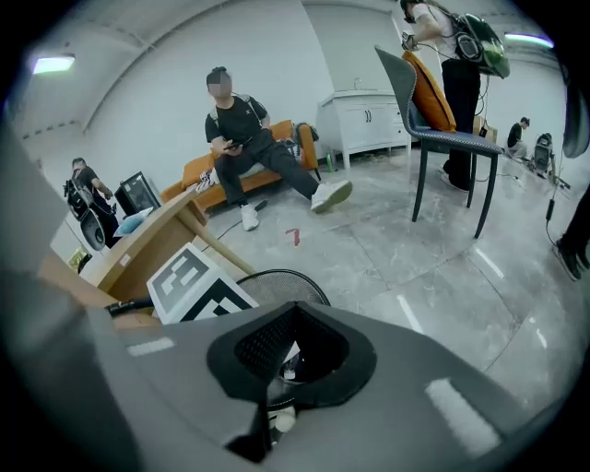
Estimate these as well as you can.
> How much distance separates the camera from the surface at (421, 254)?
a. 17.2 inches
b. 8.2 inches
a
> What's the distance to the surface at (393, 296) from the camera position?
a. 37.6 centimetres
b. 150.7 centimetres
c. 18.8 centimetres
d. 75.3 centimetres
a
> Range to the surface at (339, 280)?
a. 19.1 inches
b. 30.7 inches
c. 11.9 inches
a
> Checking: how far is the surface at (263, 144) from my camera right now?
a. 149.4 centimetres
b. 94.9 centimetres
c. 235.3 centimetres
b
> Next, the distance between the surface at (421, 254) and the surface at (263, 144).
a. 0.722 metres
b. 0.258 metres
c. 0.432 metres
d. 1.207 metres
d
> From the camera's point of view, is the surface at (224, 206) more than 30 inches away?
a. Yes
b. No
a
